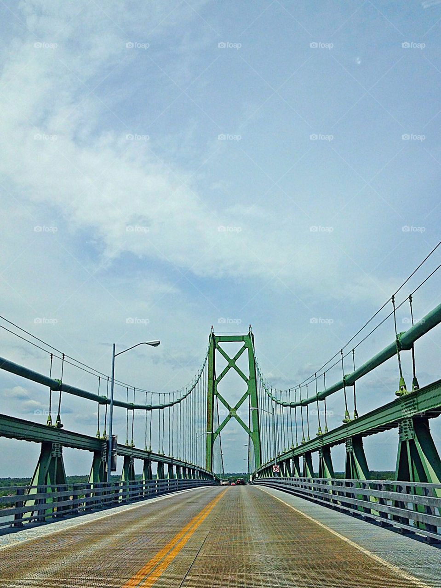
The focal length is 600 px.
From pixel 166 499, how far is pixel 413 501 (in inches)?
893

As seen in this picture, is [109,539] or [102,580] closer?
[102,580]

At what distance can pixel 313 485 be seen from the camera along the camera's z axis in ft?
73.8

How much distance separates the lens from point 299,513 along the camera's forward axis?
704 inches

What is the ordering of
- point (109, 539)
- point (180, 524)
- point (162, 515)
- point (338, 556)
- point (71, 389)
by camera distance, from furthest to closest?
point (71, 389) > point (162, 515) > point (180, 524) > point (109, 539) > point (338, 556)

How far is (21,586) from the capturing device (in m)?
7.63

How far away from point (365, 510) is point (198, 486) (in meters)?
50.2

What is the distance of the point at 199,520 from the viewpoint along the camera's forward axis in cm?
1633

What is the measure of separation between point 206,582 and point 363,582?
75.0 inches

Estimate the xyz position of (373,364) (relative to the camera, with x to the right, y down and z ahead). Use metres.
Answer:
(5.23, 2.40, 20.62)

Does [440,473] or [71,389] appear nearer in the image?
[440,473]

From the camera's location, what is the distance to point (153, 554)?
998 centimetres

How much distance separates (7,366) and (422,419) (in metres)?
15.7

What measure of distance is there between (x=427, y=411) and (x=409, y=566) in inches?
185

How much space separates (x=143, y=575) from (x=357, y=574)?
2.80 m

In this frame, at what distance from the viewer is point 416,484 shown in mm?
10148

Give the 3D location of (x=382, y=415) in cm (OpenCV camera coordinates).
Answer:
(415, 311, 1539)

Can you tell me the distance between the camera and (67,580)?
7941mm

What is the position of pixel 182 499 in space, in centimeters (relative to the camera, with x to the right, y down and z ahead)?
(-193, 1053, 3091)

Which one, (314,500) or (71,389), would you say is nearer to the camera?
(314,500)

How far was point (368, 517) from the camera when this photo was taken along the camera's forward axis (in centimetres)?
1473

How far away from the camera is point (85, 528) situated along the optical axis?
597 inches

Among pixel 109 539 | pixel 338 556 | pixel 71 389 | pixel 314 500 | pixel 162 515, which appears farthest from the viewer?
pixel 71 389
